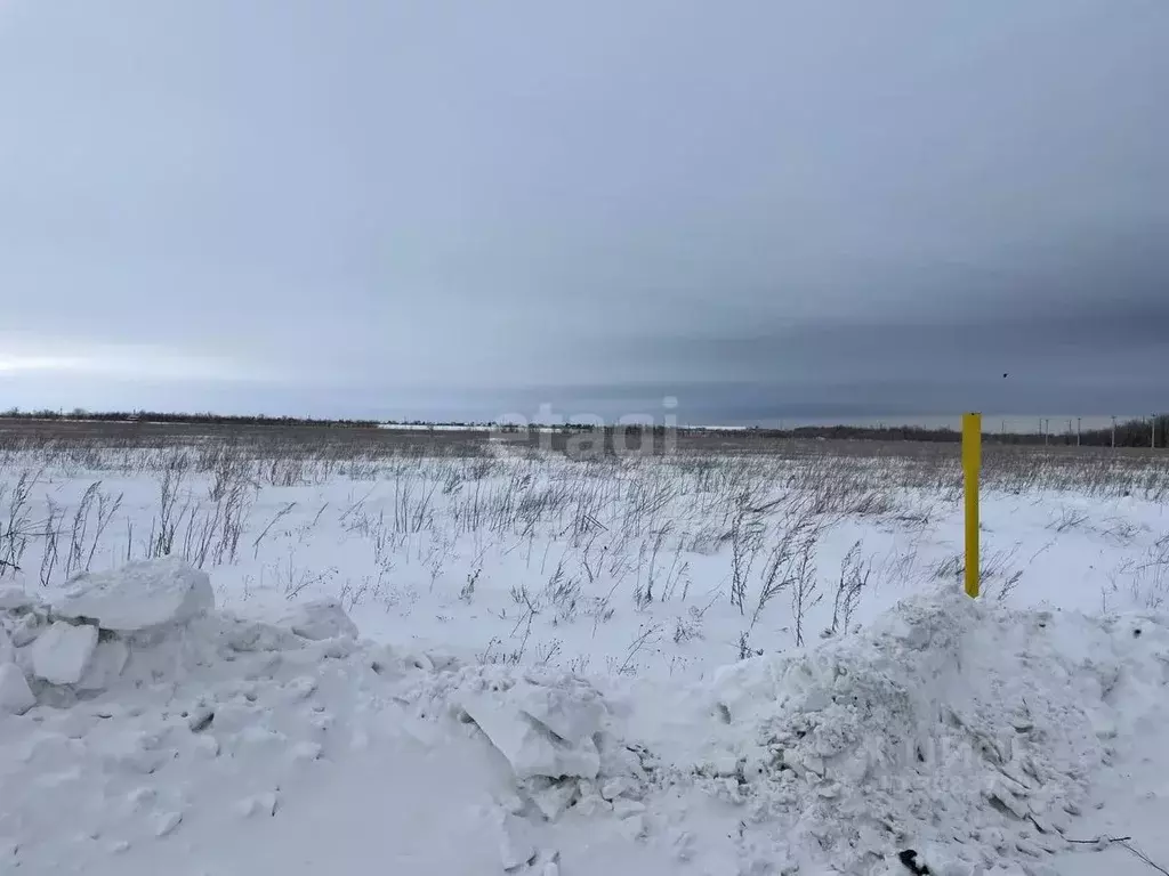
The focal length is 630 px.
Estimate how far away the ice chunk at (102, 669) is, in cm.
282.4
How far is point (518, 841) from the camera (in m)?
2.463
